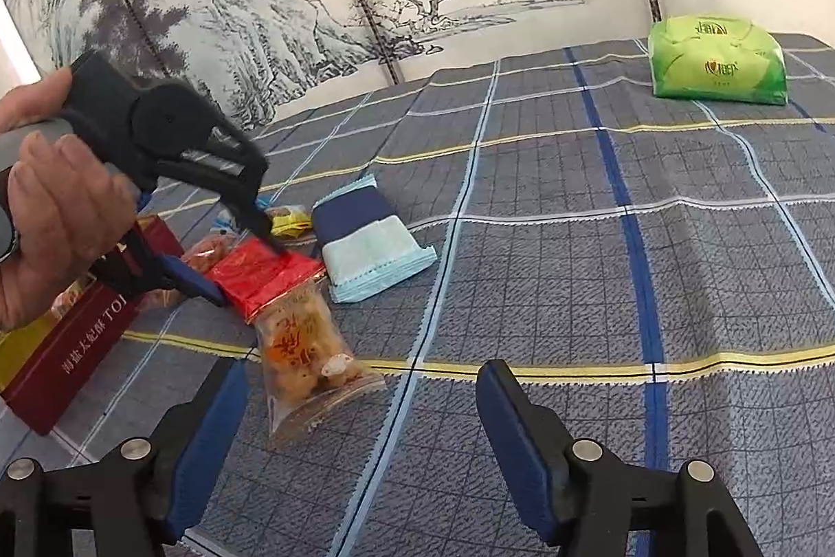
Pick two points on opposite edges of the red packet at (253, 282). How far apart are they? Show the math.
Real span ≈ 5.4 cm
Edges: (230, 302), (290, 251)
Apparent span = sqrt((290 - 230)^2 + (302 - 251)^2) = 79 px
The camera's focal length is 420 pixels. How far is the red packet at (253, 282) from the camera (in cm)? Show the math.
Distance from the camera = focal length * real span / apparent span = 420 * 5.4 / 79 = 28.7 cm
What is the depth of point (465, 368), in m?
0.174
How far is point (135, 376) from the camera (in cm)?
26.8
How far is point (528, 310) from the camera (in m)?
0.182
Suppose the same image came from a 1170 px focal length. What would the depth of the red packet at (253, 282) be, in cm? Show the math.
Distance from the camera = focal length * real span / apparent span = 1170 * 5.4 / 79 = 80.0 cm
